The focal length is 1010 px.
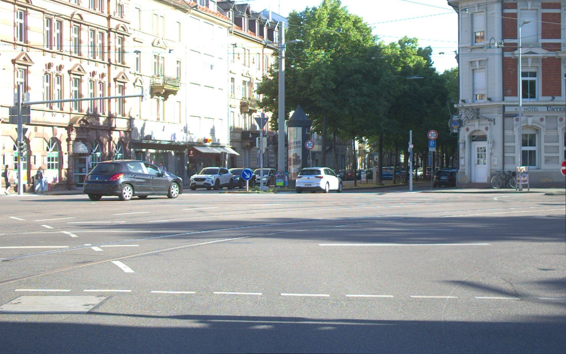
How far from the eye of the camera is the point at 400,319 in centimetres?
954

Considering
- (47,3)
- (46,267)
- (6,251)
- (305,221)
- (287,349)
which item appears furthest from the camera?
(47,3)

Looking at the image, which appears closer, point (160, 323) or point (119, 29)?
point (160, 323)

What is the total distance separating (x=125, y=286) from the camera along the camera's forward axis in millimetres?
11330

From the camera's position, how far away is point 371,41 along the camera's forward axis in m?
69.4

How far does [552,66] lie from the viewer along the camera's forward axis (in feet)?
189

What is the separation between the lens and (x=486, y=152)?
194 feet

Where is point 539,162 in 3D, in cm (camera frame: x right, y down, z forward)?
(1488, -64, 5805)

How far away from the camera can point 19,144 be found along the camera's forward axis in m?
60.4

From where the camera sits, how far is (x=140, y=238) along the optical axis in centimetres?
1800

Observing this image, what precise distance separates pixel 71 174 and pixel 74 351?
60.6 meters

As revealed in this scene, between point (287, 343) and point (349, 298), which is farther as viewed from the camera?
point (349, 298)

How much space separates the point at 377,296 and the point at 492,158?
4921 cm

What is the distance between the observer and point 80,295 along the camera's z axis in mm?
10620

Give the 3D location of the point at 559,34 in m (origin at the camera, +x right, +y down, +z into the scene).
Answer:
(15.87, -7.86, 57.46)

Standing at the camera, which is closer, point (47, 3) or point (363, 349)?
point (363, 349)

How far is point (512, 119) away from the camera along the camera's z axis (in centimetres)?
5754

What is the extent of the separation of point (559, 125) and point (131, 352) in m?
52.8

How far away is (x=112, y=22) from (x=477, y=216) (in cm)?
5255

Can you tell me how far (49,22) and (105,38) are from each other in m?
8.19

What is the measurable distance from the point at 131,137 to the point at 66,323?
67.1m

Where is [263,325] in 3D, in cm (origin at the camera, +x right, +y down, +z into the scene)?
(-15, 134, 896)

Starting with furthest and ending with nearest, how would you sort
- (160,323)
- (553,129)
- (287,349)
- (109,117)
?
(109,117) → (553,129) → (160,323) → (287,349)
